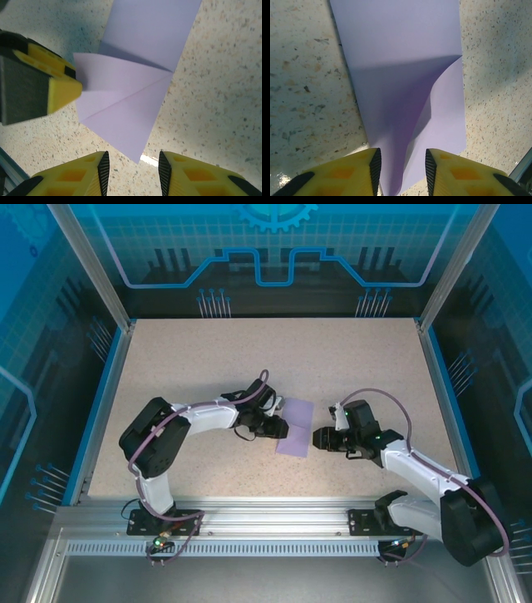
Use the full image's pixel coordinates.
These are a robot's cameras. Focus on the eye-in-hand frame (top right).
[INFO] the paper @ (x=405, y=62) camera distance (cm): 10.9
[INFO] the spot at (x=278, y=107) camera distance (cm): 7.6
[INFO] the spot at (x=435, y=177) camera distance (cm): 8.2
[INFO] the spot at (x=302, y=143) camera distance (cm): 8.5
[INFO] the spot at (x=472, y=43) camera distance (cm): 14.2
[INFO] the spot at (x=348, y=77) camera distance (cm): 9.1
